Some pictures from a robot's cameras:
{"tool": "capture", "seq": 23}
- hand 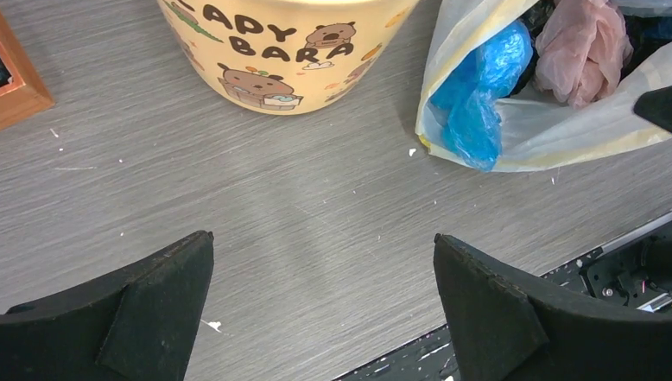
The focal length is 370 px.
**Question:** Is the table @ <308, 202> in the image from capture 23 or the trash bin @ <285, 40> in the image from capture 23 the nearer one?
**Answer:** The trash bin

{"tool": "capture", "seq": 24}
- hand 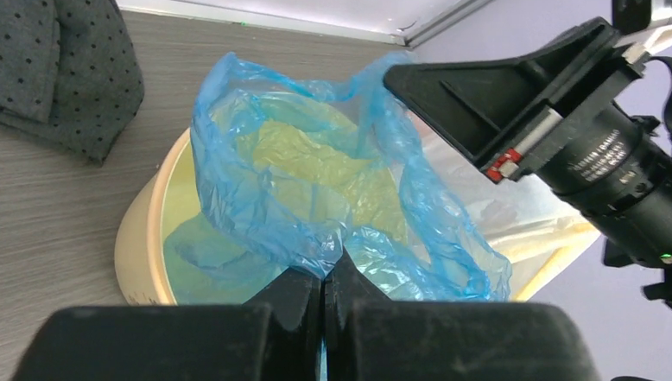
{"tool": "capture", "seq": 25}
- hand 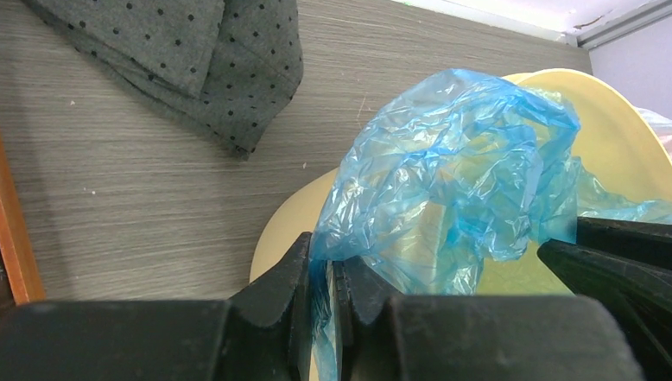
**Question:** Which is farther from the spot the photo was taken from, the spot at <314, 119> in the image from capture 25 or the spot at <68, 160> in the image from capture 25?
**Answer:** The spot at <314, 119> in the image from capture 25

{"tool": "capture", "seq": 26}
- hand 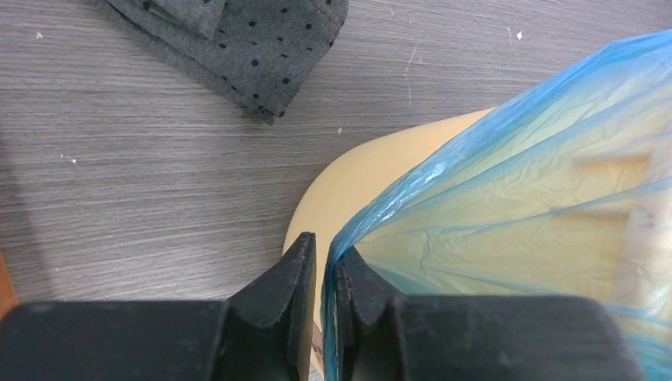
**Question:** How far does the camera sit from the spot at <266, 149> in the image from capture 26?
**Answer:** 27.6 cm

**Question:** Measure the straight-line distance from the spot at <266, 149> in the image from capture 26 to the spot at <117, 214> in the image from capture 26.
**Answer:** 10.7 cm

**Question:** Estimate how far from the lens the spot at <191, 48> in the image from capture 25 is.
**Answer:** 28.1 cm

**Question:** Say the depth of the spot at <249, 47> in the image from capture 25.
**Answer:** 31.5 cm

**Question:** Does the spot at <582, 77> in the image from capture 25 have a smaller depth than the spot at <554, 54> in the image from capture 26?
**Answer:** Yes

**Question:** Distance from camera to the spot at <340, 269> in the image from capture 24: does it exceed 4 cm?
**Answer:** Yes

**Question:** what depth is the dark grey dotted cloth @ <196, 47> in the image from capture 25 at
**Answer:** 28.2 cm

